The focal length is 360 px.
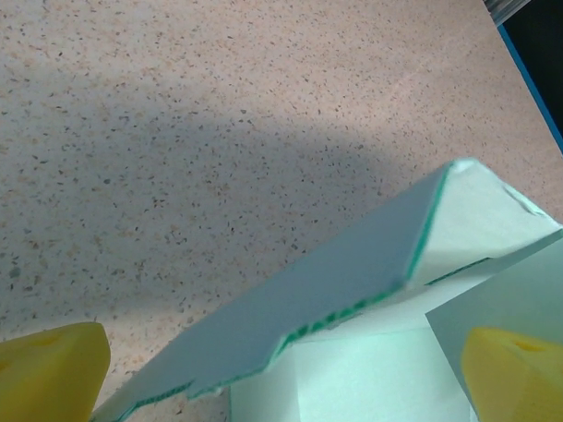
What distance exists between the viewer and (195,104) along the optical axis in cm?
24.6

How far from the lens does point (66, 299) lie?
17.1cm

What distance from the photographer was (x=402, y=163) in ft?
1.09

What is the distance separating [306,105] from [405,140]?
0.365ft

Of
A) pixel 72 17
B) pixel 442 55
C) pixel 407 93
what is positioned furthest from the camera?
pixel 442 55

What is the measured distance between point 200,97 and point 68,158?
96 millimetres

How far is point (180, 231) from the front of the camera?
21.0 cm

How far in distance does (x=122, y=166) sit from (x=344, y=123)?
189mm

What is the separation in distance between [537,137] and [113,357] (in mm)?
571

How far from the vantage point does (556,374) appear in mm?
66

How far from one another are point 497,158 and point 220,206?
0.36 m

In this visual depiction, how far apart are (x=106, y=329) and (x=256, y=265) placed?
0.293ft

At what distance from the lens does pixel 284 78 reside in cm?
29.7

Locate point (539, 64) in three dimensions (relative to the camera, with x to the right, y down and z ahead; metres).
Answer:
(0.419, -0.238, 0.580)

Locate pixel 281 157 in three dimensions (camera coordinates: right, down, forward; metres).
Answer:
(0.000, -0.039, 0.265)

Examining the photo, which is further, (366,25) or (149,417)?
(366,25)

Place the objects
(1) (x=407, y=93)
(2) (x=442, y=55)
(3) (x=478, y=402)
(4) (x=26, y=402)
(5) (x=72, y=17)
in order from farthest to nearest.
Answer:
(2) (x=442, y=55)
(1) (x=407, y=93)
(5) (x=72, y=17)
(3) (x=478, y=402)
(4) (x=26, y=402)

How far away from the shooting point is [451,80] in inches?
17.12

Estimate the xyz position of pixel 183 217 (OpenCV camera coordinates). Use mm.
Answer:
(-58, 4, 213)

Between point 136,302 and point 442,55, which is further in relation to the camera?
point 442,55

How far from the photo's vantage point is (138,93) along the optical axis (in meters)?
0.23

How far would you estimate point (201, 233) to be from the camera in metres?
0.21

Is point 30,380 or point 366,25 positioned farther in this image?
point 366,25
